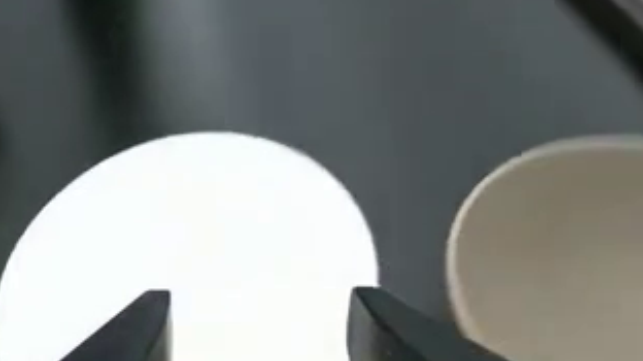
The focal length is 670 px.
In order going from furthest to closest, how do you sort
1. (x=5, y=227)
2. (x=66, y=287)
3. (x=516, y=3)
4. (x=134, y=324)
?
(x=516, y=3)
(x=5, y=227)
(x=66, y=287)
(x=134, y=324)

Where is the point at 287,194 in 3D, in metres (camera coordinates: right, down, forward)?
(-0.017, 0.007, 0.307)

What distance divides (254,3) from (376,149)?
0.189 metres

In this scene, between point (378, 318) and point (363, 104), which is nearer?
point (378, 318)

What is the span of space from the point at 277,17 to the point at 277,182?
0.247 m

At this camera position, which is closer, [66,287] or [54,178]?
[66,287]

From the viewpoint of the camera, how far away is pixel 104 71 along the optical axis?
48.6cm

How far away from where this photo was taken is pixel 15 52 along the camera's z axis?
1.679ft

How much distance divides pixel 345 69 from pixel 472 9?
4.35 inches

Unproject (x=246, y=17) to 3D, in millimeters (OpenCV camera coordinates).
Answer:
(-61, -128, 523)

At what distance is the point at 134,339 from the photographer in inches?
3.12

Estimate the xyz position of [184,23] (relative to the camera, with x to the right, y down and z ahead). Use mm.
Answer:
(-111, -126, 523)

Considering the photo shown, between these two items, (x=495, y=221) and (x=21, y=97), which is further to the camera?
(x=21, y=97)

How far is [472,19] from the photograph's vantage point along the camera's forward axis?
1.659 ft

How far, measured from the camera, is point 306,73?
0.475 meters

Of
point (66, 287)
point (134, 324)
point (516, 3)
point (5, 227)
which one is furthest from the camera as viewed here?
point (516, 3)

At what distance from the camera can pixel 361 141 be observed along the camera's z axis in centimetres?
42.7

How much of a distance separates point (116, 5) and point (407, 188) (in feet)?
1.010

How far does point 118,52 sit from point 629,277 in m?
0.370

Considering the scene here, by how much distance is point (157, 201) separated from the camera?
1.004 ft

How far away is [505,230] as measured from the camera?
1.077 ft

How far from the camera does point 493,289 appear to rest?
12.75 inches

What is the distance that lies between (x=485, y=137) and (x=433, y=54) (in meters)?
0.084
